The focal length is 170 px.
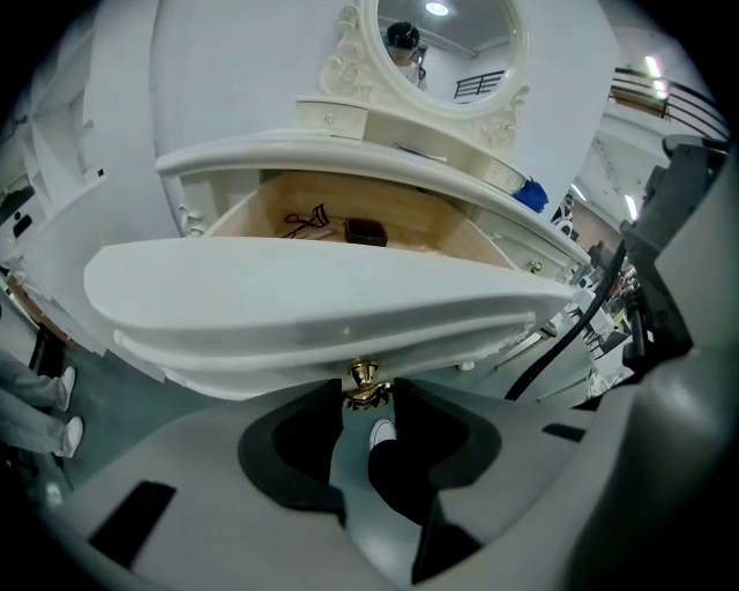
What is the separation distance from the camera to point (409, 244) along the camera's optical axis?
299 mm

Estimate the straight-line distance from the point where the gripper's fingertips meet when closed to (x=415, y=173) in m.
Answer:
0.213

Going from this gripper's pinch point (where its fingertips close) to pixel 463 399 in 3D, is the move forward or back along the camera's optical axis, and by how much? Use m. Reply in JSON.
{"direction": "back", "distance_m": 0.047}

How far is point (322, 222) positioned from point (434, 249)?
204mm

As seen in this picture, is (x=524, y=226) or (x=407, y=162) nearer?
(x=407, y=162)

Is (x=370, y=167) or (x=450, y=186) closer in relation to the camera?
(x=370, y=167)

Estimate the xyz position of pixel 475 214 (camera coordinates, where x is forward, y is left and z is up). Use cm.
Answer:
(24.1, -17.2, 13.3)

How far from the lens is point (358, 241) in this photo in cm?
25.9

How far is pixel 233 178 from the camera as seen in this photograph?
0.170 metres

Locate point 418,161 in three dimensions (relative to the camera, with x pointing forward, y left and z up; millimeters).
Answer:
(172, -59, 160)

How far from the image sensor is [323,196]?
0.851 ft

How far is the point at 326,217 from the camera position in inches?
11.01

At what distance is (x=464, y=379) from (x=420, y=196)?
35.60 inches

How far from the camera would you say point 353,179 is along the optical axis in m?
0.244

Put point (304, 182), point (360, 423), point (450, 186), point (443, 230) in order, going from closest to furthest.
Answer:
point (450, 186) → point (304, 182) → point (443, 230) → point (360, 423)

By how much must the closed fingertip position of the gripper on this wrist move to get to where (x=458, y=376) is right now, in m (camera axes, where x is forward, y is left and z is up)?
(0.689, -0.460, -0.367)

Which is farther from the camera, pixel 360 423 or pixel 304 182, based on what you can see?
pixel 360 423

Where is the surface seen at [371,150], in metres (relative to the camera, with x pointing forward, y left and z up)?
(0.155, -0.003, 0.156)

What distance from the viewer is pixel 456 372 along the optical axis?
0.812 m

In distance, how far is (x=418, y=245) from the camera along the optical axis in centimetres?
30.3

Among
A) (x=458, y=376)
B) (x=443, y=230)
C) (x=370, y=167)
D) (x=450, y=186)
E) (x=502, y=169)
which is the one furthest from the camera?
(x=458, y=376)

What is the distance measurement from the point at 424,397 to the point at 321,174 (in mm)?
301

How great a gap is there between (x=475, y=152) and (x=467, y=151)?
0.025 metres

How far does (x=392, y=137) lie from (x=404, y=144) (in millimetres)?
49

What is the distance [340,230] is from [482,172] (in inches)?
20.17

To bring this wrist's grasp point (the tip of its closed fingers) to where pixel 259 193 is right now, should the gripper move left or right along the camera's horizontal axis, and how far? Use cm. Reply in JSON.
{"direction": "left", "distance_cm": 14.0}

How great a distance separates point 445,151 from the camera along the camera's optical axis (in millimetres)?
423
